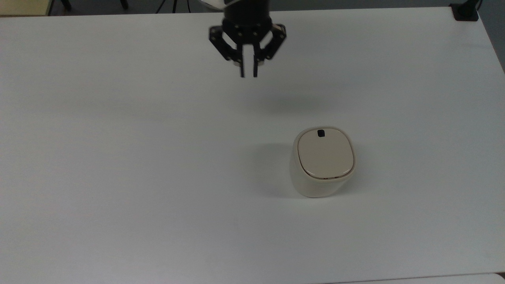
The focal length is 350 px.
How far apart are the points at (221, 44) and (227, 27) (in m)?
0.03
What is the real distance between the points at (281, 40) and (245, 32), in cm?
6.3
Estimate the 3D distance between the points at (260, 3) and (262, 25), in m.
0.06
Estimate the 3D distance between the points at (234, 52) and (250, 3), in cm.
12.7
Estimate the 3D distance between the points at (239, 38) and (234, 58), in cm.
5.5
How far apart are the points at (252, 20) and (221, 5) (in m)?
0.08
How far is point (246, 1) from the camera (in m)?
0.52
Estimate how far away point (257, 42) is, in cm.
59.7
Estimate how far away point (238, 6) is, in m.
0.52
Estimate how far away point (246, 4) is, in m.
0.52
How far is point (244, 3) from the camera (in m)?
0.52
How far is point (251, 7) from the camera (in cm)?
52.4
